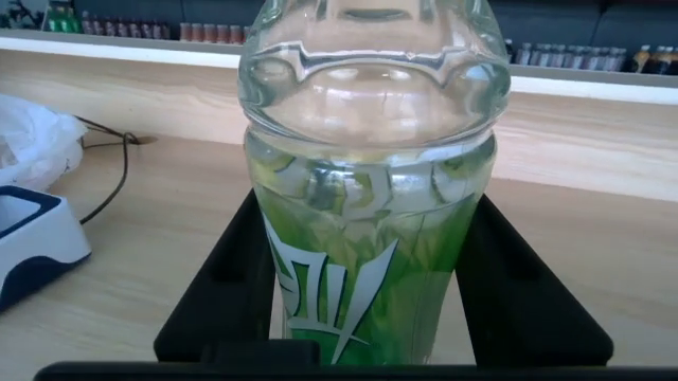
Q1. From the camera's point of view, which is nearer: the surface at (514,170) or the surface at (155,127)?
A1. The surface at (514,170).

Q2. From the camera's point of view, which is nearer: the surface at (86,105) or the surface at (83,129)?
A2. The surface at (83,129).

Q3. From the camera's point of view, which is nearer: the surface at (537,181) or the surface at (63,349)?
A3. The surface at (63,349).

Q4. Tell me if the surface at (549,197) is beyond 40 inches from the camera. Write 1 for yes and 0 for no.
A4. 0

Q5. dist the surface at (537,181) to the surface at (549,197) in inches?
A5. Approximately 1.8 inches.

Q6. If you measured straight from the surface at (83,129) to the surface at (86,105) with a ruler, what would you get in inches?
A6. Approximately 10.1 inches.

